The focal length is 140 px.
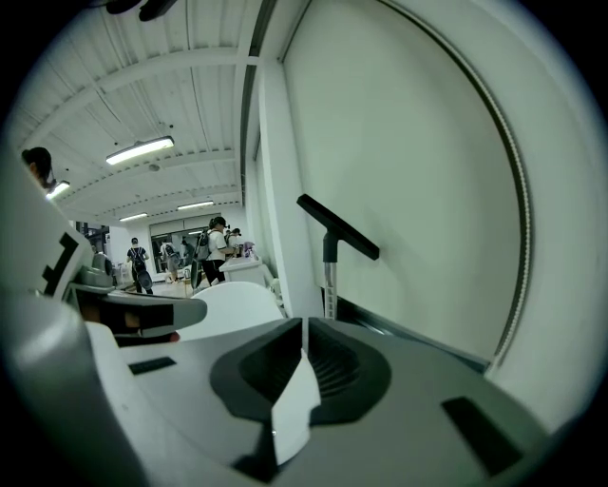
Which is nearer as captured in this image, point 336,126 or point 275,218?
point 336,126

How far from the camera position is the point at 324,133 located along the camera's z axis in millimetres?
512

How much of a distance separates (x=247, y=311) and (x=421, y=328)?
117.5 cm

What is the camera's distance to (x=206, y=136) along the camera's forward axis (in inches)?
71.39

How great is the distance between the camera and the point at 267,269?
174.1 cm

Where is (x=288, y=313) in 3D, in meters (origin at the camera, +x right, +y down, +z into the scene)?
(-0.109, 0.443, 0.874)

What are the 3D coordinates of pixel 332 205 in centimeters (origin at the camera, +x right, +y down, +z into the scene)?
(11.2, -15.7, 55.6)

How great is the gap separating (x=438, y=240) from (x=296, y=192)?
69.9 centimetres

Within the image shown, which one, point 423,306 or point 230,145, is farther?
point 230,145

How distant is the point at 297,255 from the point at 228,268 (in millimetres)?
1189

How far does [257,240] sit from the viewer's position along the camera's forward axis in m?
2.510

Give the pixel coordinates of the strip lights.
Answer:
(140, 148)

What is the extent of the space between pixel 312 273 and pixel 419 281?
582mm

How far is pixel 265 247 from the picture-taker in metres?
2.464

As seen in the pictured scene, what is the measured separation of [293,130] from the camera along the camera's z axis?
773 mm

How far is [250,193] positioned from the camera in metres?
2.500

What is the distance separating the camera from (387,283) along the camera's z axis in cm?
36.6

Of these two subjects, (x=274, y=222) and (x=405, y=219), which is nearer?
(x=405, y=219)
